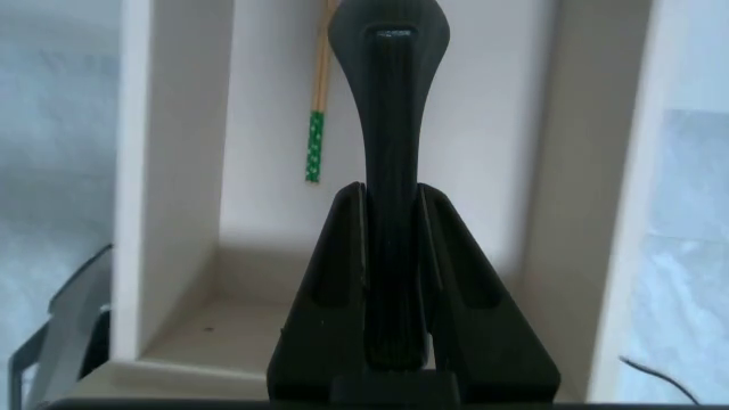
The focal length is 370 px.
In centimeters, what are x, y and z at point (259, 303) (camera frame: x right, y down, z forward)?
(-11.1, 10.7, 40.1)

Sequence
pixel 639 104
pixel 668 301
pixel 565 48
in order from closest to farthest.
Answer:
pixel 639 104
pixel 565 48
pixel 668 301

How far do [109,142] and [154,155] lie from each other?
2.264 ft

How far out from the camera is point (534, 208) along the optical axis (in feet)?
1.277

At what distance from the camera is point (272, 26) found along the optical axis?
36.5 centimetres

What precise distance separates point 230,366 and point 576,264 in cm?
28.3

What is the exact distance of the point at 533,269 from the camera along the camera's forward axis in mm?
377

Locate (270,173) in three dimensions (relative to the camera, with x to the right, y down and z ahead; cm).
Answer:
(-9.7, -3.2, 39.4)

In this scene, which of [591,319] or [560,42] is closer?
[591,319]

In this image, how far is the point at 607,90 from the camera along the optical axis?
0.292 meters

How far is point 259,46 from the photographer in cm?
36.9

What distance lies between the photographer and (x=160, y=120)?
25.5cm

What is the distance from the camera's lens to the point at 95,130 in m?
0.805

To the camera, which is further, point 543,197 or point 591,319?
point 543,197

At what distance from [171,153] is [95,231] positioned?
2.390 ft

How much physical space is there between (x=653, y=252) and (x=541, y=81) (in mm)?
617

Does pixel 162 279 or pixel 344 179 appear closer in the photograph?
pixel 162 279

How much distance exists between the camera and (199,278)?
0.351 meters

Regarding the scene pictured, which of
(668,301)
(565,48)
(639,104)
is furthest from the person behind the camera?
(668,301)

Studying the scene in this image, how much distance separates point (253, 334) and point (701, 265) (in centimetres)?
92.4

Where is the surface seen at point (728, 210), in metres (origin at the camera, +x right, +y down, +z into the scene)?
(0.749, 0.013, 0.758)

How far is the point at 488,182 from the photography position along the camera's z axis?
39.8cm

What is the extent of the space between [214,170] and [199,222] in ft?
0.181
